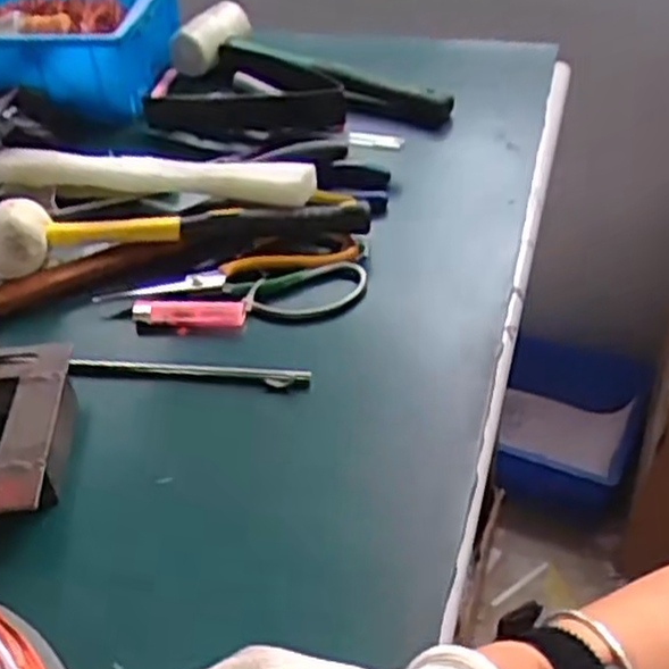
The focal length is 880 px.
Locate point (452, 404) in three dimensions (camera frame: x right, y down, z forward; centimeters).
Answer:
(7.4, 4.5, 55.4)

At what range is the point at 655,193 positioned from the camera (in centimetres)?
143.8

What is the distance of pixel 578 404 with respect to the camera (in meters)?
1.534

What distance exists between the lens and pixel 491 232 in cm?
68.2

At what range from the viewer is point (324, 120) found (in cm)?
76.4

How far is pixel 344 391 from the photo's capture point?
55.7 cm

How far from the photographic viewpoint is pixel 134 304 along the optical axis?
62.4 centimetres

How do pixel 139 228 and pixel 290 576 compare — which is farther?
pixel 139 228

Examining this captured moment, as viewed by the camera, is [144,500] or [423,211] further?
[423,211]

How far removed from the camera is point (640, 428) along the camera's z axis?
51.89 inches

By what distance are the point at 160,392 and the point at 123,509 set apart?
0.089m

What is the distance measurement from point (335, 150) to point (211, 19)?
0.831 feet

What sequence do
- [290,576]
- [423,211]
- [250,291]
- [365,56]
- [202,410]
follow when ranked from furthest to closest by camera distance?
[365,56] → [423,211] → [250,291] → [202,410] → [290,576]

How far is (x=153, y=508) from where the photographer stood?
507 millimetres

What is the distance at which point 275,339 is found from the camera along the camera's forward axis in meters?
0.587

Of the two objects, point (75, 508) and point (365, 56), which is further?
point (365, 56)

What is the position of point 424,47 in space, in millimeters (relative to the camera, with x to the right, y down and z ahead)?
(91, -294, 923)

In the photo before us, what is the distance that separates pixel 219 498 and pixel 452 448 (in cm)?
14.3

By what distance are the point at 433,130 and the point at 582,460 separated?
37.52 inches

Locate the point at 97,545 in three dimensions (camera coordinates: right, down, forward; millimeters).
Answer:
(-136, 121, 489)

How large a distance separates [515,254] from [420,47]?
1.164 feet

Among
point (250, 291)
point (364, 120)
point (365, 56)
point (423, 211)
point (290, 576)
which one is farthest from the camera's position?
point (365, 56)

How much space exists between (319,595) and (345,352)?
16.6cm
